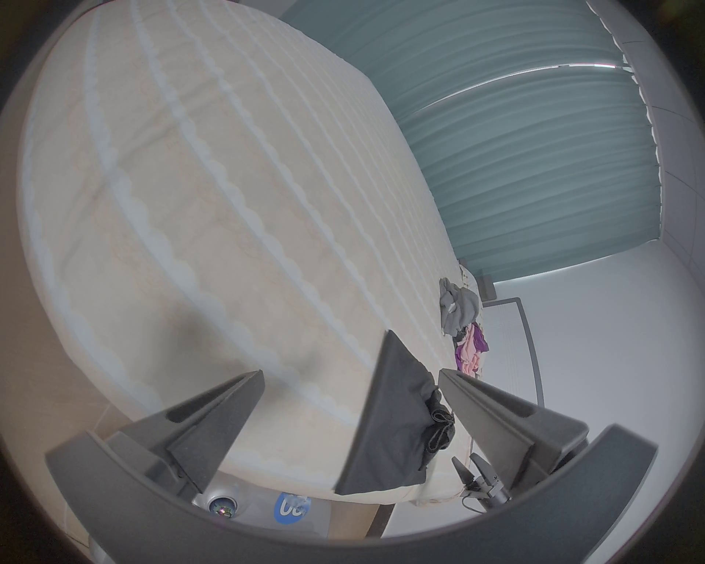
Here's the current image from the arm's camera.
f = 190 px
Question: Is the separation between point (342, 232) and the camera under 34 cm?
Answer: yes

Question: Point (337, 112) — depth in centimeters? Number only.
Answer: 32.8

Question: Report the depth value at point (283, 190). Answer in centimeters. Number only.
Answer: 18.8

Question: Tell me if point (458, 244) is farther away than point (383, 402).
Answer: yes

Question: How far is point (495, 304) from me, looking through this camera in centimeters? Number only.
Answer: 141.8

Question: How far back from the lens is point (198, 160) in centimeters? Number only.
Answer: 11.6

